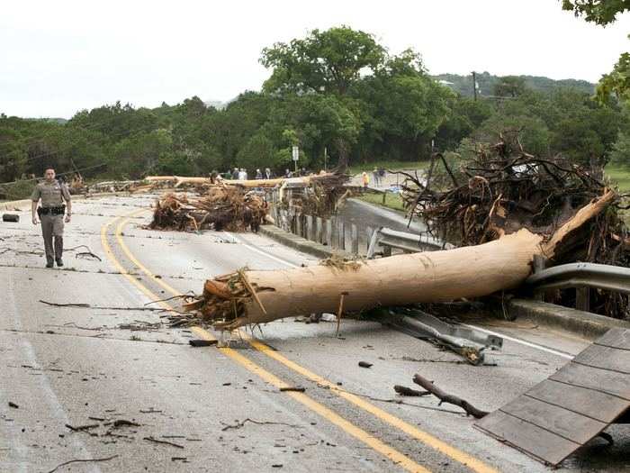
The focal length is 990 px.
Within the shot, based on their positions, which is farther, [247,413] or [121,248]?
[121,248]

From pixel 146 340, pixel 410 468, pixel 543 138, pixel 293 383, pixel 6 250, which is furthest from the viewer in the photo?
pixel 543 138

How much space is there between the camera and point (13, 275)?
15781mm

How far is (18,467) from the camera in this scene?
5.59m

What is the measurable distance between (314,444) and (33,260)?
43.7 feet

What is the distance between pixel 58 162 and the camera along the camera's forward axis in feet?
255

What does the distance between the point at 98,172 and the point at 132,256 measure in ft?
202

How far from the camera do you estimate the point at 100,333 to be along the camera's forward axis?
10.2m

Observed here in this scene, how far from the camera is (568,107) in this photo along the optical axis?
78.9m

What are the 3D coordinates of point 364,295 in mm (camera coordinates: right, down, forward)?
(517, 616, 10398)

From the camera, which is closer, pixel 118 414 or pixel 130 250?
pixel 118 414

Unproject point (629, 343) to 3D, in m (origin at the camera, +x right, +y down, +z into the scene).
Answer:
(2.07, 0.71, 6.50)

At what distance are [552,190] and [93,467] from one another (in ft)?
29.9

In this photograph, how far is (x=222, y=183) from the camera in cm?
4475

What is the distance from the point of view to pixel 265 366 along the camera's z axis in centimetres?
862

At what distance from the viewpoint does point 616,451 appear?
6.11 meters

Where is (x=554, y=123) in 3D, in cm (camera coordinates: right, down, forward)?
(1700, -797, 6994)

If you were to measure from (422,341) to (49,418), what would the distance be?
4.55m

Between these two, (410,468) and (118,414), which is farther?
(118,414)

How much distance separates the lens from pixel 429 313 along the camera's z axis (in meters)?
11.5

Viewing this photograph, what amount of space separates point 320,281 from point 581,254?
425 cm

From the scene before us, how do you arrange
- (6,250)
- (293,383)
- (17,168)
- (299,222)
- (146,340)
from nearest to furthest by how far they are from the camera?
(293,383)
(146,340)
(6,250)
(299,222)
(17,168)

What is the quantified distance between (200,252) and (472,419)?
15637 millimetres
